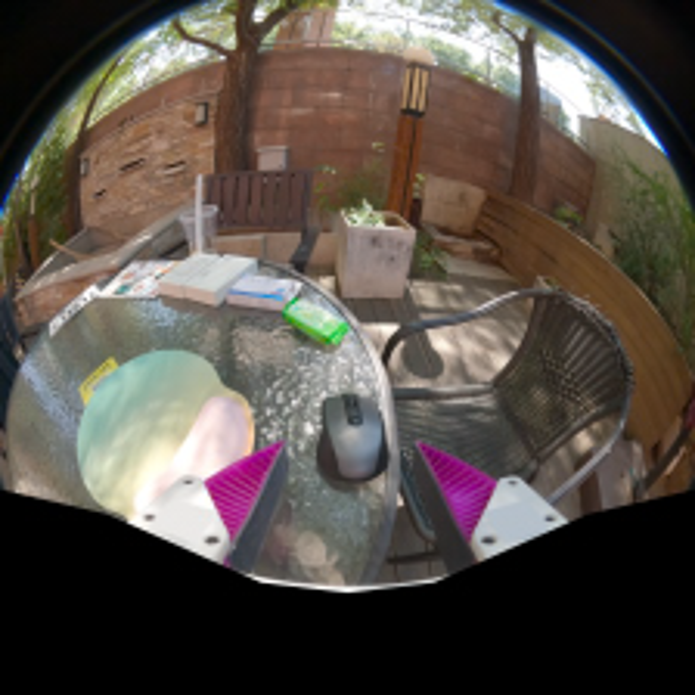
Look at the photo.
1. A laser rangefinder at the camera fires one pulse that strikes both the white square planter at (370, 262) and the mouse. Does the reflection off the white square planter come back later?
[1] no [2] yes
[2] yes
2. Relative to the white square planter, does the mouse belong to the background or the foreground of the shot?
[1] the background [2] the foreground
[2] the foreground
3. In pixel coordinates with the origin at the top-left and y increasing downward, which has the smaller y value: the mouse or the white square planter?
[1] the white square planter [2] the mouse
[1] the white square planter
